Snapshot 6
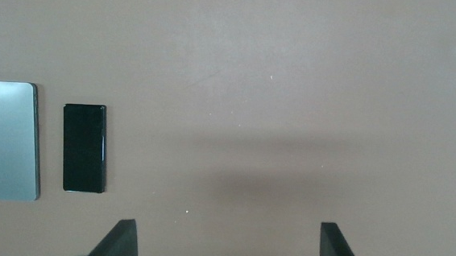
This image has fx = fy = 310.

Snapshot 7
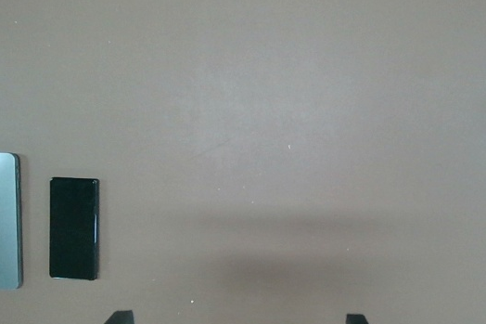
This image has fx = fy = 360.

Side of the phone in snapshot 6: left.
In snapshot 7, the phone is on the left.
